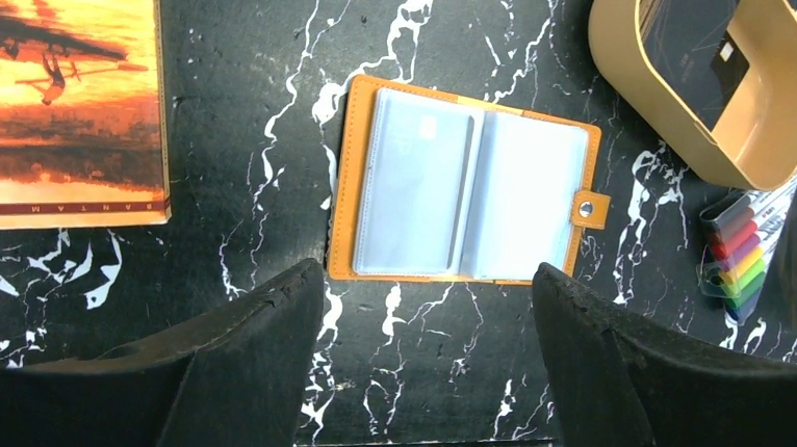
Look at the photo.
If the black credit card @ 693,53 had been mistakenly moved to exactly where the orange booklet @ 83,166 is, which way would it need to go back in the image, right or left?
right
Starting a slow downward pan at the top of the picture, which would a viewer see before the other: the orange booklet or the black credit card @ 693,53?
the black credit card
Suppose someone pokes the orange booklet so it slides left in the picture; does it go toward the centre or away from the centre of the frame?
away from the centre
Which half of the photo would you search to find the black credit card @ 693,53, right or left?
right
